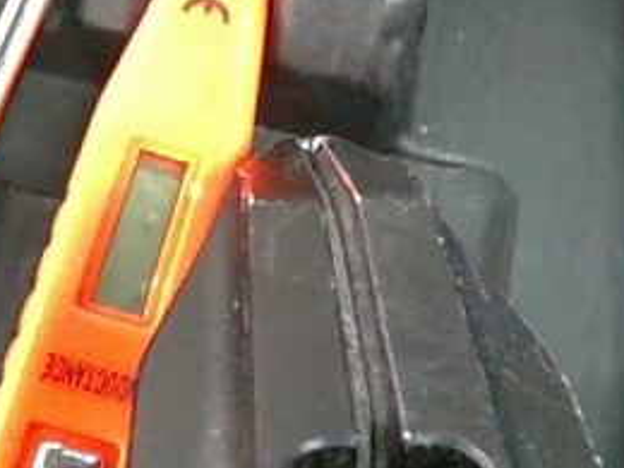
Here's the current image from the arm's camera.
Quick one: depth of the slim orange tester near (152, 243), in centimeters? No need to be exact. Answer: 9 cm
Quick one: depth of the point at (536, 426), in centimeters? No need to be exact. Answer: 6 cm
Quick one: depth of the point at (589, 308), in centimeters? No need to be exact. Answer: 12 cm
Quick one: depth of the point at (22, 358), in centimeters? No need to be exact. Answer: 9 cm
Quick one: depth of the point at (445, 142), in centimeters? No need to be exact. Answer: 12 cm
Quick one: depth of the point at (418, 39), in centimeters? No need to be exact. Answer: 11 cm
